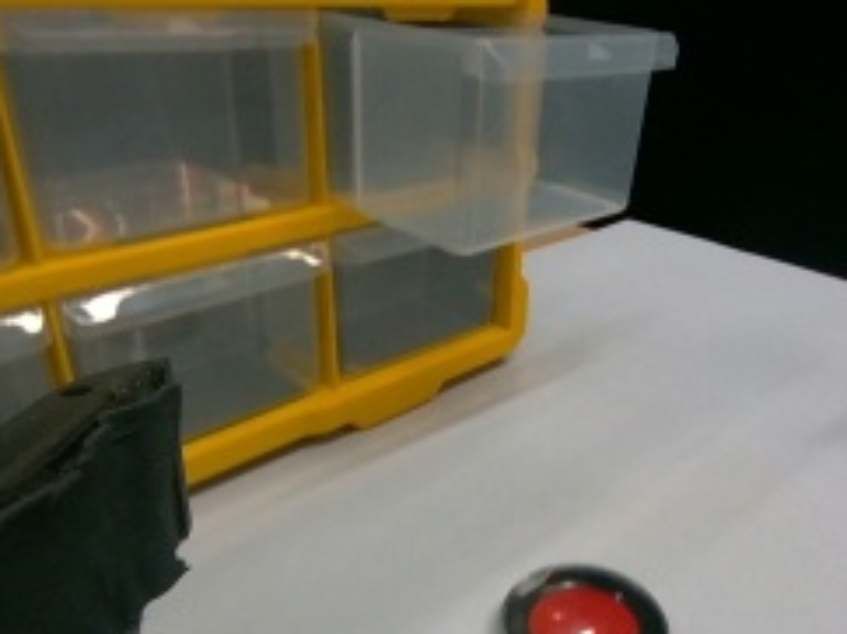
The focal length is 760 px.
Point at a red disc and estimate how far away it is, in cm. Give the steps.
Position in the image: (582, 621)
Edge pixels: (530, 628), (638, 628)
Size in pixels = 638 - 530 = 108 px
Physical size ≈ 4.0 cm
Distance from the camera = focal length * physical size / size in pixels = 760 * 4.0 / 108 = 28.1 cm
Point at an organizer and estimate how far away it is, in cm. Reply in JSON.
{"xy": [134, 162], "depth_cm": 28.7}
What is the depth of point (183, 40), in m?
0.27
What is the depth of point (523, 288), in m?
0.46
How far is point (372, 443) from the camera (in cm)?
39.3
